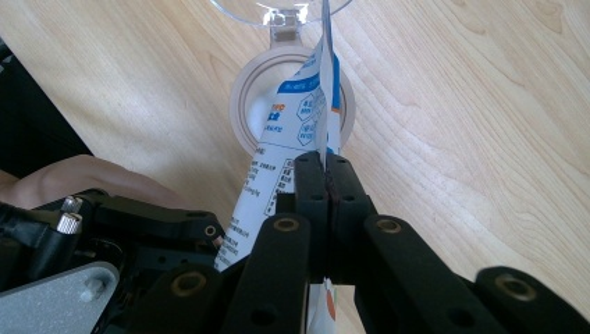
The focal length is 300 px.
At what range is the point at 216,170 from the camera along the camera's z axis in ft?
0.911

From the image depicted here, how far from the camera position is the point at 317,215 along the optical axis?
0.082 metres

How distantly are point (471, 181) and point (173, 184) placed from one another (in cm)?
28.1

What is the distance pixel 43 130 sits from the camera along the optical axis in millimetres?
316

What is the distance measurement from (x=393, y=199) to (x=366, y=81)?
11.4 cm

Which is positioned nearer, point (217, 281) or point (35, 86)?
point (217, 281)

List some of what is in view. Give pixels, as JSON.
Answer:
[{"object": "pouch", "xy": [297, 114]}]

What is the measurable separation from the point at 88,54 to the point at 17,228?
0.225 m

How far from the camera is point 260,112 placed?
191 mm

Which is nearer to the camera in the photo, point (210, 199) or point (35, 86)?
point (210, 199)

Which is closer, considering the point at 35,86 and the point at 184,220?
the point at 184,220

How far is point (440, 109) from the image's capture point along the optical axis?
0.943 ft

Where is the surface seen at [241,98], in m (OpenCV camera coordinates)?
(-0.033, -0.042, 0.187)

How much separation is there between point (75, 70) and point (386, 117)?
0.287 m

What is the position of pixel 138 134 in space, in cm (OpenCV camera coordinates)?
(-14.2, -3.0, 27.4)

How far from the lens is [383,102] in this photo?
28.5 cm

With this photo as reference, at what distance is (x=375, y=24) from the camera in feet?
0.931

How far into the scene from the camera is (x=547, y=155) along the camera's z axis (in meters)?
0.293
